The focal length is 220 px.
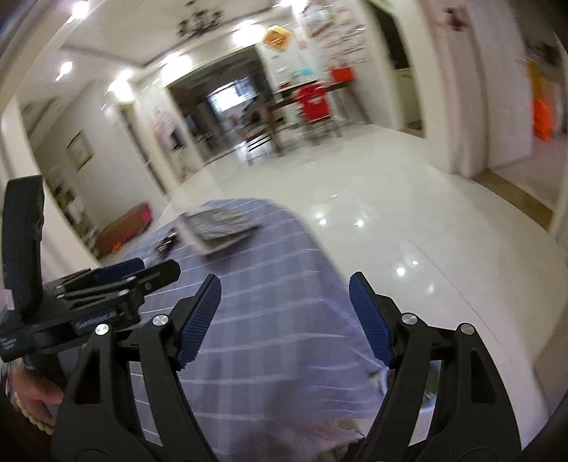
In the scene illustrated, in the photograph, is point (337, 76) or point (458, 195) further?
point (337, 76)

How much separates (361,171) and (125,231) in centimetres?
324.3

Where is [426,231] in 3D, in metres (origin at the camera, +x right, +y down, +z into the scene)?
(0.774, 0.065, 1.033)

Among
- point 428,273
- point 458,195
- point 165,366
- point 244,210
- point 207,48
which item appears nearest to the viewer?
point 165,366

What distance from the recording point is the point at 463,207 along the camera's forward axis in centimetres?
102.6

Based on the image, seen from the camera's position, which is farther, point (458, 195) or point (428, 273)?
point (458, 195)

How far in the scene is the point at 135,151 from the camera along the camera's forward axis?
2.722 m

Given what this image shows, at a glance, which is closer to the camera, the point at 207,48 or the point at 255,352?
the point at 255,352

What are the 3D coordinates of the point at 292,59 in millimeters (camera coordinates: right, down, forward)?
(128, -3250, 3595)

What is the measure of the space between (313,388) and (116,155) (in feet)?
11.658

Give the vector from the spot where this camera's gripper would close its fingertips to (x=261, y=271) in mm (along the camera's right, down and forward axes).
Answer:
(-31, 28, 140)

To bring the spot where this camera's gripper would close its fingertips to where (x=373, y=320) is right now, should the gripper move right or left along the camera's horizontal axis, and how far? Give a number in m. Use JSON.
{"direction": "right", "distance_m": 0.035}

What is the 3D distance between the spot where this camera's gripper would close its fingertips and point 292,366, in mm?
98

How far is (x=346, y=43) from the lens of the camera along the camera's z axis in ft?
7.132

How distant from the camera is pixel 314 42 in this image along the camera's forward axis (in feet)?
9.441

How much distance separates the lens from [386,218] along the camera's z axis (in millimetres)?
1243

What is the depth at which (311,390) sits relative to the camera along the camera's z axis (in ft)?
0.478

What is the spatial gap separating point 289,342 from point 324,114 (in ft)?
9.355

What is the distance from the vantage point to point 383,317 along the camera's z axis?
73 millimetres

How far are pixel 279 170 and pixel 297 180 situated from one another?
0.464 meters

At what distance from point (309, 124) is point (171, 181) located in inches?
112.47

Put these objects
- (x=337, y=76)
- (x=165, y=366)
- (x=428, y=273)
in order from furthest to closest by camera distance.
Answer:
(x=337, y=76), (x=428, y=273), (x=165, y=366)

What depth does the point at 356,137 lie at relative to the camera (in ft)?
8.385

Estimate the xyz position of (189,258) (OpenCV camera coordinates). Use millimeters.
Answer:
(-169, 67, 353)

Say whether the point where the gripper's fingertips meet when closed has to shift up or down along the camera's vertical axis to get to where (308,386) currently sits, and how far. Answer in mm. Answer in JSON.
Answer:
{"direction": "down", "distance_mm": 107}

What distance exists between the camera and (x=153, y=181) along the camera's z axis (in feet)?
9.936

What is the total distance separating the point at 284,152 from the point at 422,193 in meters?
2.070
